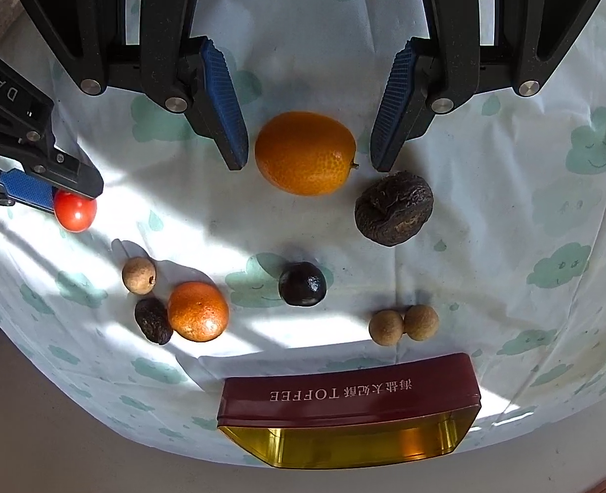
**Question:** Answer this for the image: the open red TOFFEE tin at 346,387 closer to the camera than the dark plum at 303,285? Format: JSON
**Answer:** {"value": false}

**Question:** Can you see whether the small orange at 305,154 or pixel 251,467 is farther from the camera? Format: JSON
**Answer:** {"value": "pixel 251,467"}

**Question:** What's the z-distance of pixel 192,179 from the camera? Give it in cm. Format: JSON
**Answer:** {"value_cm": 15.0}

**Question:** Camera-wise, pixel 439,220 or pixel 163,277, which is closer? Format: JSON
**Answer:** {"value": "pixel 439,220"}

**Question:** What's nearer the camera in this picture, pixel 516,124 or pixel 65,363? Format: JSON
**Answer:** {"value": "pixel 516,124"}

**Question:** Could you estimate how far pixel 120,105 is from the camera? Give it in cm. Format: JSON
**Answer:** {"value_cm": 12.5}

